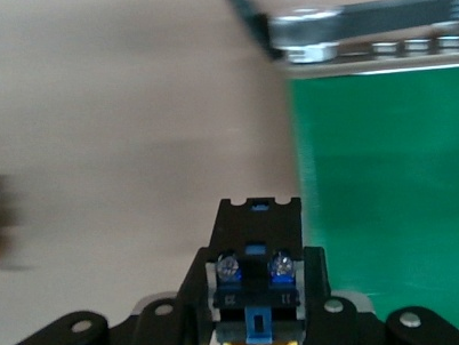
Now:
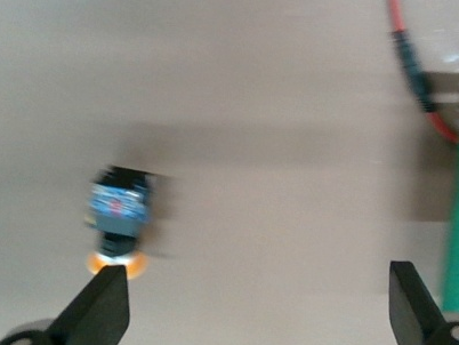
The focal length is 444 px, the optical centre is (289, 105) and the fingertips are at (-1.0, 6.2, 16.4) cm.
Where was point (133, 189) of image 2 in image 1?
out of view
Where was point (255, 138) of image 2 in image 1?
[90, 117]
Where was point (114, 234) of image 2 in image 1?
out of view
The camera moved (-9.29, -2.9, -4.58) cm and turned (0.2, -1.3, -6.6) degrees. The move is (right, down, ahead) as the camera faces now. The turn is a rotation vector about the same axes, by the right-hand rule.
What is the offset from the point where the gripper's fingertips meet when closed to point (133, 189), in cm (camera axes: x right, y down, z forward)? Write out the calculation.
Match in image 1: out of view, so can't triangulate
Depth ≈ 31.4 cm
Right of the camera = (x − centre x) × depth ÷ focal length = (133 − 289) × 31.4 ÷ 444 = -11.0 cm
Down from the camera = (y − centre y) × depth ÷ focal length = (189 − 105) × 31.4 ÷ 444 = 5.9 cm
Offset = (right, down, depth) − fingertips = (-11.0, 5.9, 31.4) − (-1.0, 6.2, 16.4) = (-10.0, -0.3, 15.0) cm
Between the fingers? no
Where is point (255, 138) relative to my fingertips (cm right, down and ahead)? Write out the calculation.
Match in image 1: (90, 117)
Lens distortion: small
With the camera's turn undone = (90, 117) rotated by (-0.2, 1.3, 6.6) degrees = (102, 96)
Shift in x = 102 − 255 = -153 px
Pixels from centre = 102 − 289 = -187 px
Depth = (focal length × move right − pixels from centre × move ahead) ÷ shift = (444 × (-9.29) − (-187) × (-4.58)) ÷ (-153) = (-4124.76 − 856.46) ÷ (-153) = -4981.22 ÷ (-153) = 32.6 cm
Right of the camera = (x − centre x) × depth ÷ focal length = (255 − 289) × 32.6 ÷ 444 = -2.5 cm
Down from the camera = (y − centre y) × depth ÷ focal length = (138 − 105) × 32.6 ÷ 444 = 2.4 cm
Offset = (right, down, depth) − fingertips = (-2.5, 2.4, 32.6) − (-1.0, 6.2, 16.4) = (-1.5, -3.8, 16.2) cm
Between the fingers? no
